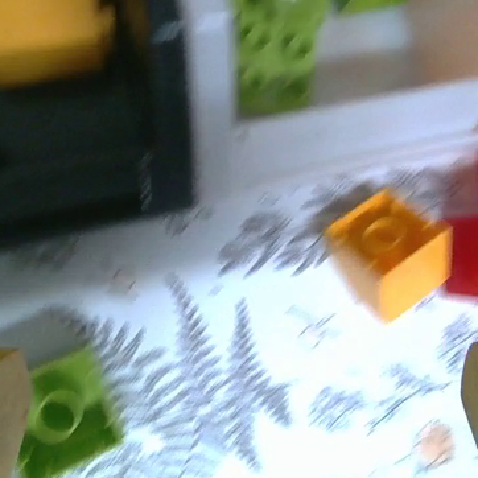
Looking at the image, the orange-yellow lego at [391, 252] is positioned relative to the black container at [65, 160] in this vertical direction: down.
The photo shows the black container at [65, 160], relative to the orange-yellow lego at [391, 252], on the left.
